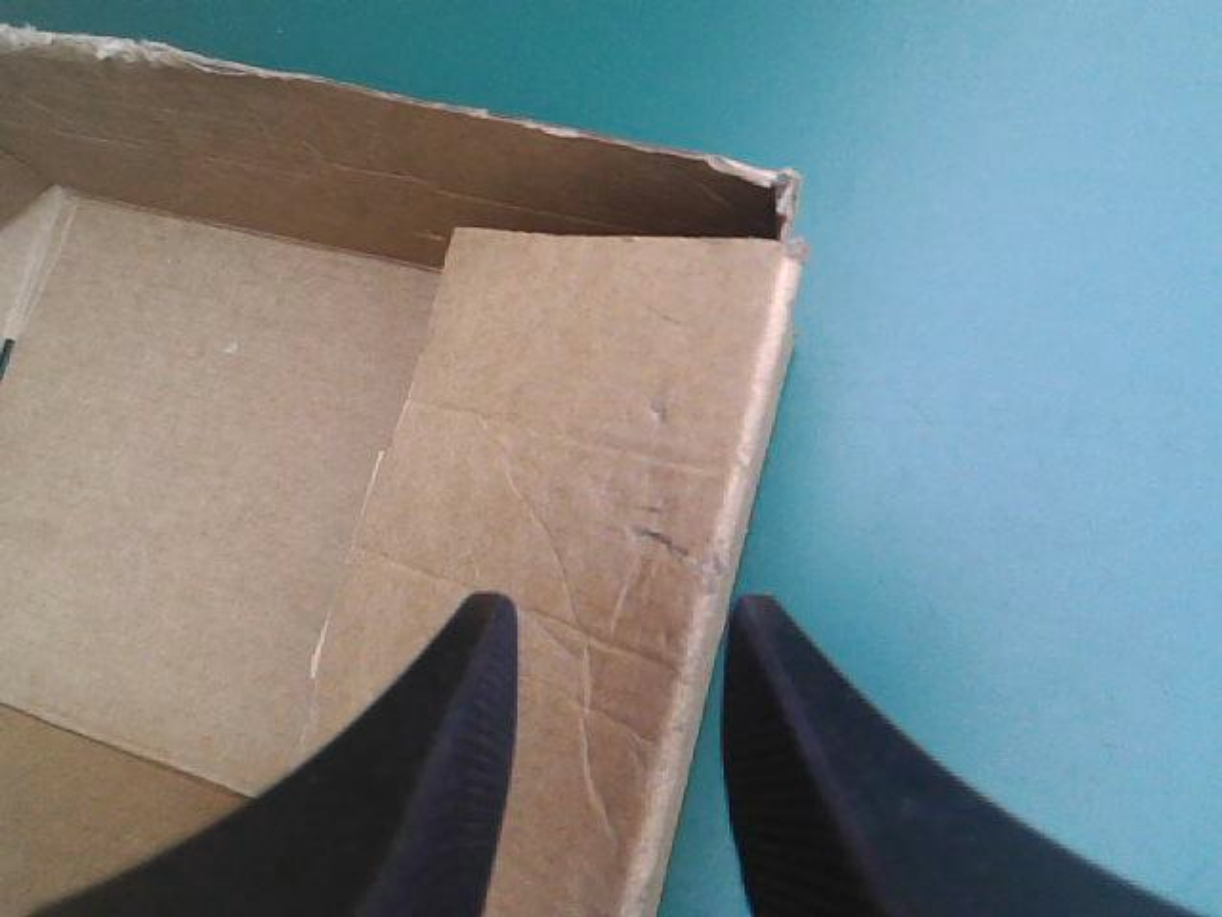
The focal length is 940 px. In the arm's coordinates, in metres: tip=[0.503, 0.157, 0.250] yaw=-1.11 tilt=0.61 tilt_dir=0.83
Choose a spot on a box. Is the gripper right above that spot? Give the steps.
Box: at (363, 358)
Spot straight below the gripper: (689, 646)
Gap right in the image ~ -0.117 m
Gap up in the image ~ 0.083 m
Image right, in the arm's axes = (cos(yaw), sin(yaw)) = (cos(-1.11), sin(-1.11)) = (0.445, -0.896)
Image up, in the arm's axes = (-sin(yaw), cos(yaw)) = (0.896, 0.445)
Move = gap right * image right + gap up * image up = -0.117 * (0.445, -0.896) + 0.083 * (0.896, 0.445) = (0.022, 0.142) m
New position = tip + move = (0.503, 0.157) + (0.022, 0.142) = (0.525, 0.299) m
Distance to move = sqrt(0.022**2 + 0.142**2) = 0.144 m
Lined up (within 0.02 m)? 0.144 >= 0.02, so no
